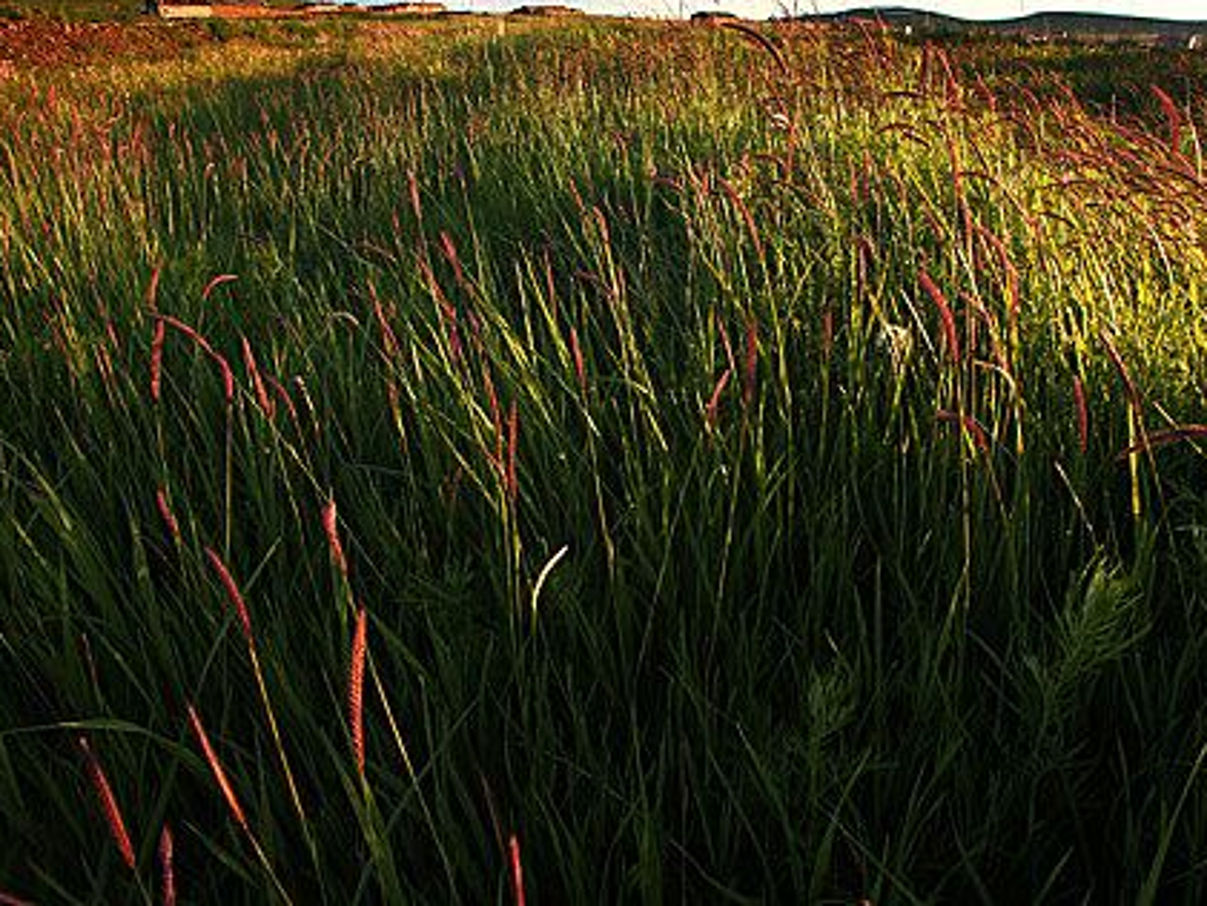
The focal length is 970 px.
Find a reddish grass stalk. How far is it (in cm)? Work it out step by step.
Pixel: (356, 689)
Endpoints: (359, 769), (362, 609)
Apparent size = √((362 − 359)² + (769 − 609)²) = 160 px
Actual size ≈ 11.0 cm
Distance = focal length × actual size / apparent size = 970 × 11.0 / 160 = 66.7 cm
